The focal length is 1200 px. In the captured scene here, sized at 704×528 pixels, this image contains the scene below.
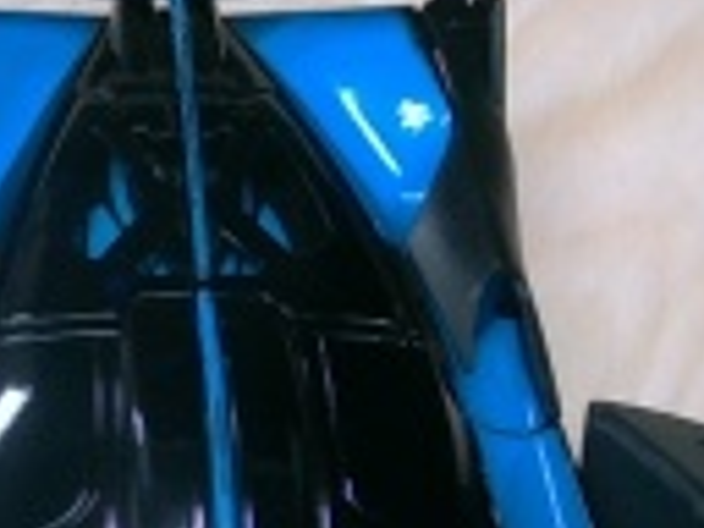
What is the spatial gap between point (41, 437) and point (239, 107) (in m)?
0.031

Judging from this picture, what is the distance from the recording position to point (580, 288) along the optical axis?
0.166 meters

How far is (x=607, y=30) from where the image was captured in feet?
0.629

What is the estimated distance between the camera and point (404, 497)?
0.085 metres

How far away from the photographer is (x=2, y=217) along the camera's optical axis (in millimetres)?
90

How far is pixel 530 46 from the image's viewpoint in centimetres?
18.7

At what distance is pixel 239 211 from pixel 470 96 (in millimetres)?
24

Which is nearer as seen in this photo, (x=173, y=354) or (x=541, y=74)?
(x=173, y=354)

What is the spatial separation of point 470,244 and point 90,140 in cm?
3.1

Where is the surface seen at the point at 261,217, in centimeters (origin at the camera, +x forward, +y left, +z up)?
(9.3, 0.7, 0.4)

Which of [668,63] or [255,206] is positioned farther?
[668,63]

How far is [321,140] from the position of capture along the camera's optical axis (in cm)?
9.8

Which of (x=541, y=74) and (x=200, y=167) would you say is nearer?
(x=200, y=167)

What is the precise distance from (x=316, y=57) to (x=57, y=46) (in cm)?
2.1

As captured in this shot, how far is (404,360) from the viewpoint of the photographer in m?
0.090

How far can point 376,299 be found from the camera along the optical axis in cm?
9.2

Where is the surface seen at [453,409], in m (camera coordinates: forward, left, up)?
(0.090, -0.007, -0.011)

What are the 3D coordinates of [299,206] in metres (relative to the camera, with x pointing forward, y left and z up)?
(0.094, 0.004, 0.004)

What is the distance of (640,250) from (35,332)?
105 millimetres

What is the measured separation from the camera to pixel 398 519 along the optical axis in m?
0.084
